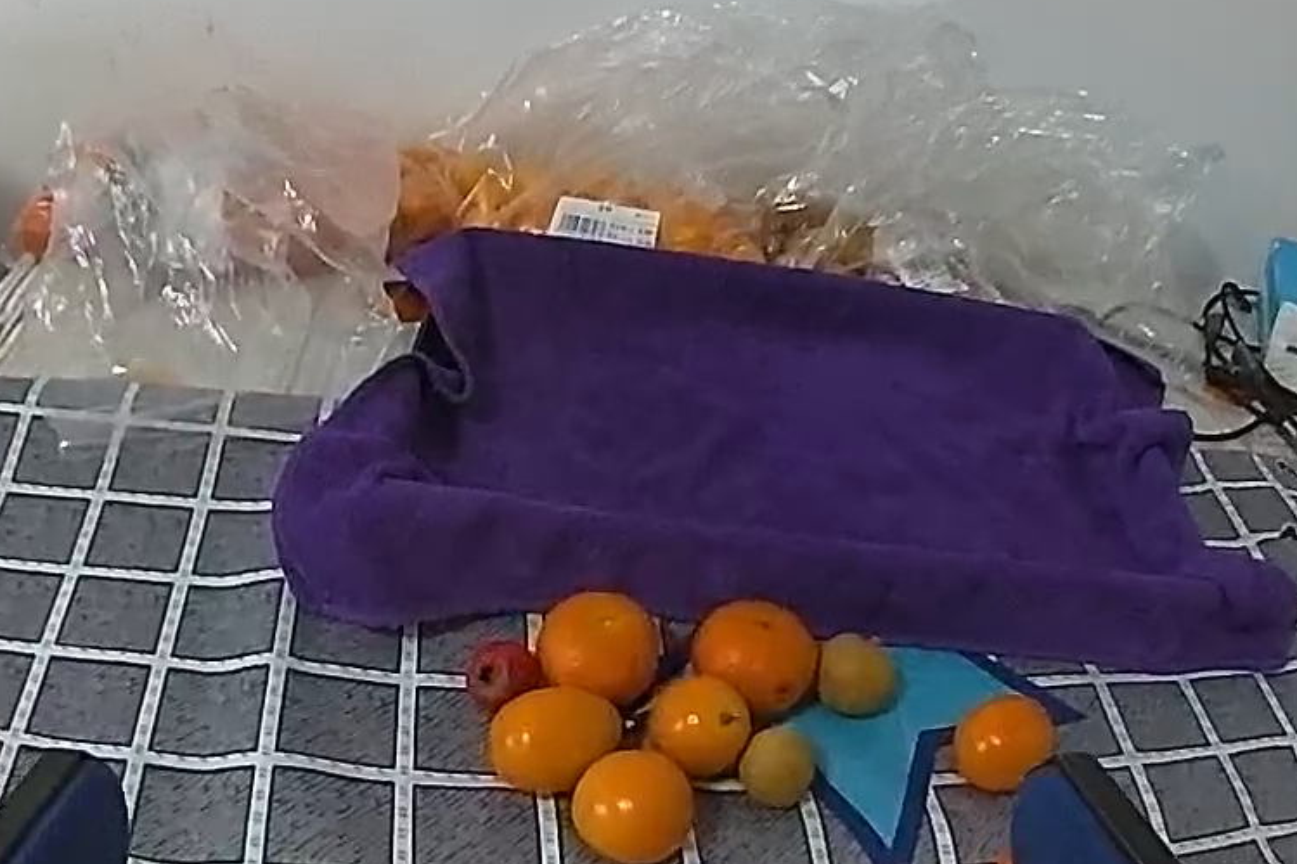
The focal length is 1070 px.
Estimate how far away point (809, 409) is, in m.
0.478
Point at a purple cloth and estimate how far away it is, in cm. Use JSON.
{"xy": [671, 430], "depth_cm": 45.2}
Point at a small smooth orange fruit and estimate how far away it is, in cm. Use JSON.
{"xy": [546, 735], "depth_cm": 30.0}
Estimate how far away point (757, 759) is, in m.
0.307
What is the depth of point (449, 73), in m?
0.607
